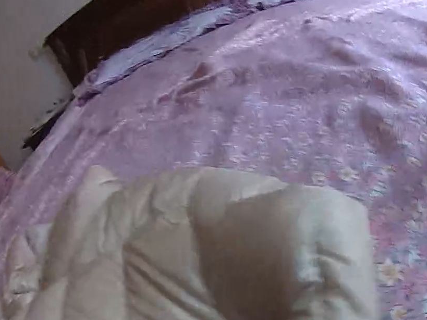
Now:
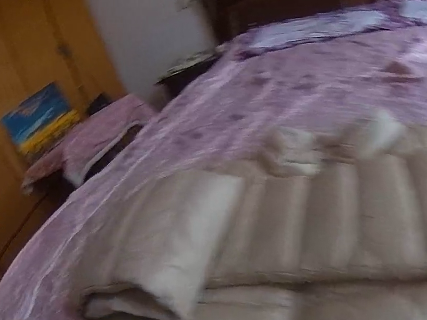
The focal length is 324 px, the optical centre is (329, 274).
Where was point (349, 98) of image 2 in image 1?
[129, 138]
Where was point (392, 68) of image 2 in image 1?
[198, 71]
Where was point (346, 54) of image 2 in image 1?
[170, 68]
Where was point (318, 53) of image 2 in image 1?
[147, 75]
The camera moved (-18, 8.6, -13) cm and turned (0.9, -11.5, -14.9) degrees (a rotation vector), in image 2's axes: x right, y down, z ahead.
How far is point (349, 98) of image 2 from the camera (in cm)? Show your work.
Same point in image 1: (129, 138)
Lens distortion: too large to triangulate
Depth by eye ≈ 53.3 cm
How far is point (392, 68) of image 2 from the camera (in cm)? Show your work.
Same point in image 1: (198, 71)
Lens distortion: too large to triangulate
Depth by eye ≈ 60.9 cm
